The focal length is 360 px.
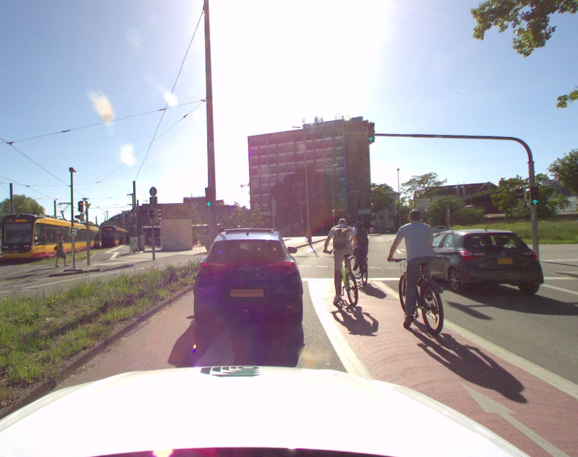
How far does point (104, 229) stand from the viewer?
5084 centimetres

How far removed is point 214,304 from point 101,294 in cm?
352

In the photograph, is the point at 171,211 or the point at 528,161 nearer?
the point at 528,161

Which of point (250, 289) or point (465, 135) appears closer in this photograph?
point (250, 289)

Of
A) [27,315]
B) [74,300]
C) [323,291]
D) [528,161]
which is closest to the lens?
[27,315]

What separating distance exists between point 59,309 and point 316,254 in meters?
17.1

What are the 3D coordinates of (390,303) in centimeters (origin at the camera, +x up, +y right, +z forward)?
(-152, 194, 783)

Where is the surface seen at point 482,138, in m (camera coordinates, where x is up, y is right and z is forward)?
(3.77, 7.81, 16.92)

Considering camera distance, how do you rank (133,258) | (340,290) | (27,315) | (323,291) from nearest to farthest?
(27,315) → (340,290) → (323,291) → (133,258)

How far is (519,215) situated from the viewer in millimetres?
80955

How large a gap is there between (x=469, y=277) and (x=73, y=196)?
49.9ft

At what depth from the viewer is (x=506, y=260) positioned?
898cm

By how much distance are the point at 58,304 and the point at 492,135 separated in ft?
57.5

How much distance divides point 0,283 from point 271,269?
1179 cm

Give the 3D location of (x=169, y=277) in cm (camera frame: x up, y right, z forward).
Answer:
(-128, -327, 906)

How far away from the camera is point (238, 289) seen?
5.56 meters

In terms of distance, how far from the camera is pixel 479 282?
8879mm

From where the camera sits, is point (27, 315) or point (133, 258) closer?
point (27, 315)

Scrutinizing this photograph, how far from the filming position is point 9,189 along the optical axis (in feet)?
102

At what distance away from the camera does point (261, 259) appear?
554 cm

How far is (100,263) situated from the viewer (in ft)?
60.8

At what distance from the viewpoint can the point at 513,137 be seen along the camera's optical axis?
675 inches

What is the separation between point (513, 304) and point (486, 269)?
3.28 feet
